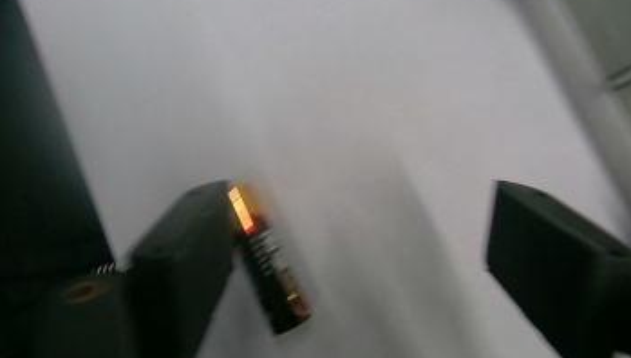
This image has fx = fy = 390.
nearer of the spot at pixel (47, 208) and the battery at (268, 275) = battery at (268, 275)
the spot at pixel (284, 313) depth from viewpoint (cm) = 12.7
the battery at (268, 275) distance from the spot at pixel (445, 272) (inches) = 2.4
